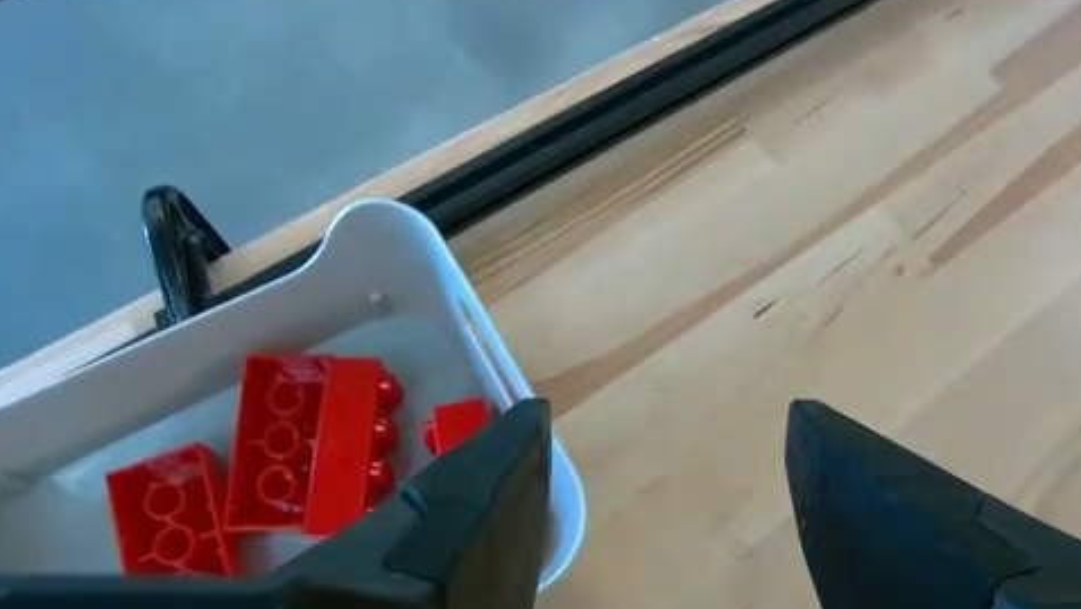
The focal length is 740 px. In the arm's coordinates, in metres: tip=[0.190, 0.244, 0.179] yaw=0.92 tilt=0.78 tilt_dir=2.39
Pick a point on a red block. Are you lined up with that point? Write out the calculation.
Red block: pixel (168, 492)
Where the gripper would land if lowered straight down: (592, 565)
Offset right in the picture ≈ -0.154 m
Offset up in the picture ≈ 0.021 m
Picture right, in the arm's axes = (cos(yaw), sin(yaw)) = (cos(0.92), sin(0.92)) = (0.606, 0.796)
Picture up, in the arm's axes = (-sin(yaw), cos(yaw)) = (-0.796, 0.606)
Move = offset right · picture right + offset up · picture up = -0.154 · (0.606, 0.796) + 0.021 · (-0.796, 0.606) = (-0.110, -0.110) m
New position = tip + move = (0.190, 0.244) + (-0.110, -0.110) = (0.080, 0.134) m
Distance to move = √((-0.110)² + (-0.110)²) = 0.156 m
Lined up (within 0.02 m)? 0.156 ≥ 0.02, so no
